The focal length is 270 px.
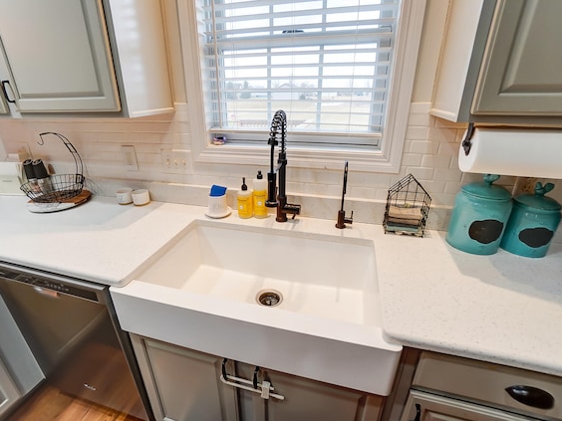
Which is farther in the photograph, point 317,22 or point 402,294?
point 317,22

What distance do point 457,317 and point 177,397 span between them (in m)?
1.04

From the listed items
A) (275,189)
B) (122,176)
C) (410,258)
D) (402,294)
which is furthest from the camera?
(122,176)

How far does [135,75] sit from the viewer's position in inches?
41.2

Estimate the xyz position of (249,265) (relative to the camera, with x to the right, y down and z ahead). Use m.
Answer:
(-0.15, 0.27, 1.32)

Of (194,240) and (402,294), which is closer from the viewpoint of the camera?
(402,294)

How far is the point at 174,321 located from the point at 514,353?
0.89 m

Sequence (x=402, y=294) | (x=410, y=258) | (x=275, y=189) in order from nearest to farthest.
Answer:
(x=402, y=294), (x=410, y=258), (x=275, y=189)

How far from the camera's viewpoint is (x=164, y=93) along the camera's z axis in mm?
1226

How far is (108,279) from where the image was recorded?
0.87m

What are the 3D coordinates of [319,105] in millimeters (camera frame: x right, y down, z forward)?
(171, -478, 1247)

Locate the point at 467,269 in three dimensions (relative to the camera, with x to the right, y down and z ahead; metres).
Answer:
(0.63, 0.20, 0.95)

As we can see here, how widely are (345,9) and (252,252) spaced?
1086mm

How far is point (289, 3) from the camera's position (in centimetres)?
113

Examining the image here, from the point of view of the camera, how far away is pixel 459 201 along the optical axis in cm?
104

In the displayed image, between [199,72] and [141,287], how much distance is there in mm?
936

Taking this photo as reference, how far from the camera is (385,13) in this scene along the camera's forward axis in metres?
1.10

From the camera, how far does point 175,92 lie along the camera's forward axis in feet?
4.19

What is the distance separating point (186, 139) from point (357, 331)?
114 cm

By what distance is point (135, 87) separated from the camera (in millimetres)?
1052

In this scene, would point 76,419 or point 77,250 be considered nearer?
point 77,250

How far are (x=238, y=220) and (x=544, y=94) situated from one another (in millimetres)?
1100

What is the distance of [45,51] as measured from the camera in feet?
3.28
